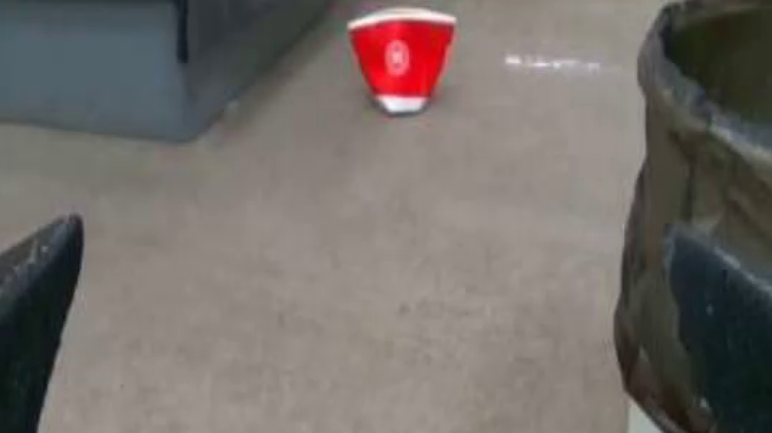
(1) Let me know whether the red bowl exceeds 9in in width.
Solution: no
